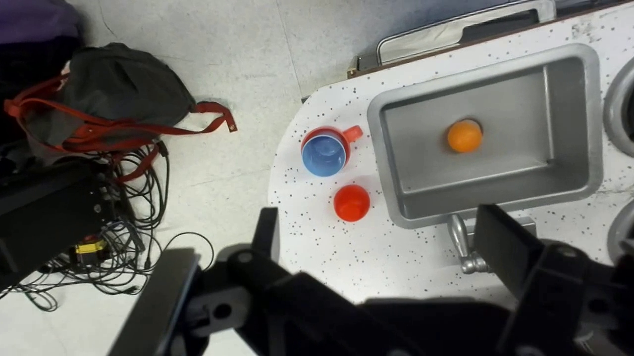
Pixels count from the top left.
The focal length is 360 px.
[request] Jaw opening for the orange ball at 464,136?
[reply] That'd be about 1.7 inches.
[request] how far away is the orange ball at 464,136 from the camera in this shot
[reply] 18.4 inches, roughly.
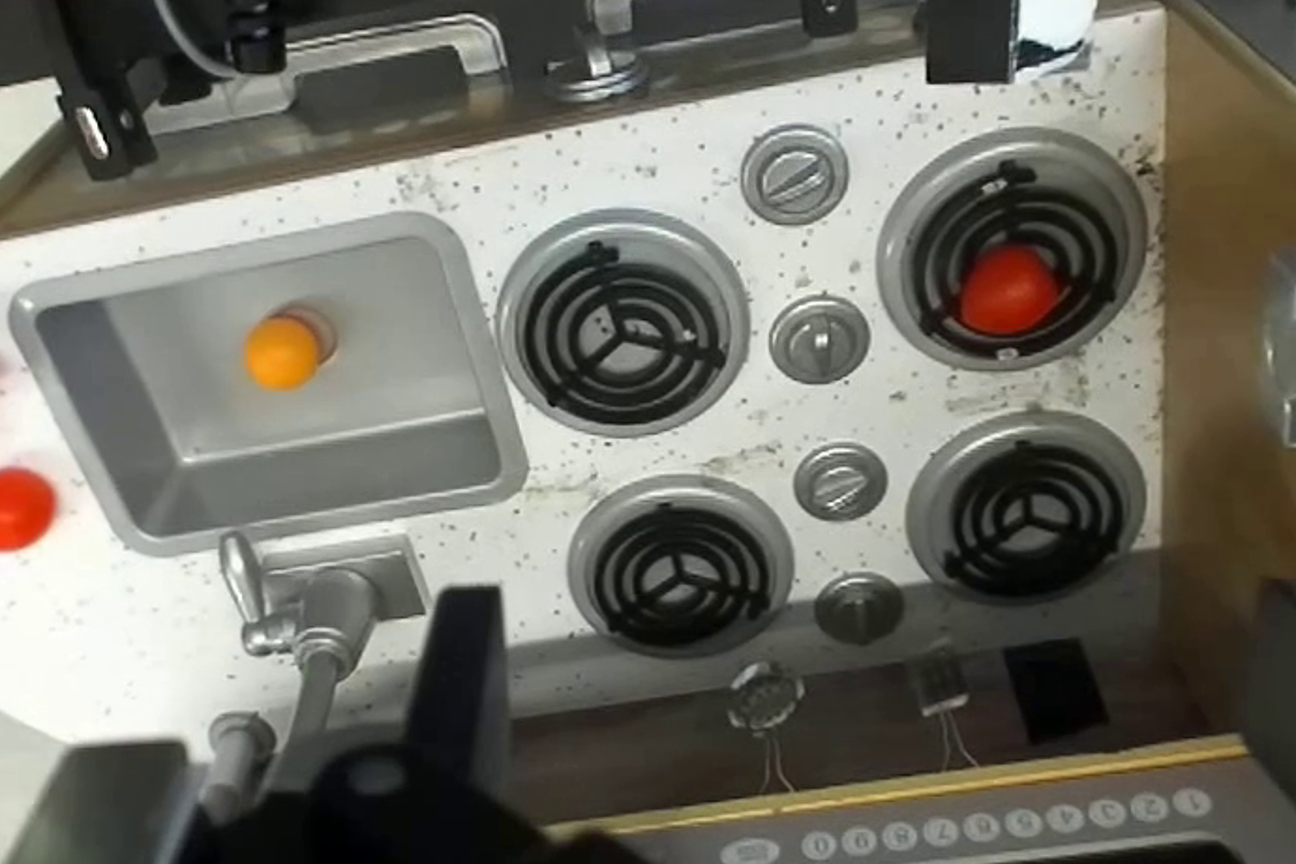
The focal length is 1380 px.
[request] how far away is the sink at 407,364 from the camera in this shot
[reply] 32.0 inches, roughly.
